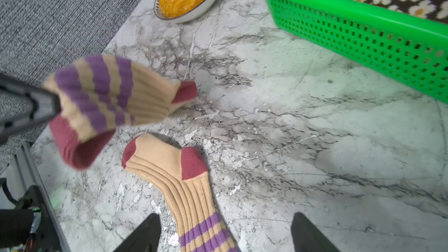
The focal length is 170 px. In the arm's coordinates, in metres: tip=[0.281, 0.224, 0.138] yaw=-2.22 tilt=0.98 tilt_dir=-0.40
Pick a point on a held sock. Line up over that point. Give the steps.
Held sock: pixel (104, 98)
Where the gripper would land: (264, 222)
Error right in the image ≈ -0.110 m
Error up in the image ≈ 0.094 m
Image right, in the arm's axes = (cos(yaw), sin(yaw)) = (cos(-2.22), sin(-2.22)) = (-0.605, -0.797)
Image up, in the arm's axes = (-sin(yaw), cos(yaw)) = (0.797, -0.605)
Move = error right × image right + error up × image up = -0.110 × (-0.605, -0.797) + 0.094 × (0.797, -0.605) = (0.141, 0.031) m
Target = tip + move = (0.281, 0.224) + (0.141, 0.031) = (0.422, 0.255) m
Distance to move = √(0.141² + 0.031²) = 0.144 m
Already lined up (within 0.02 m)? 0.144 ≥ 0.02, so no
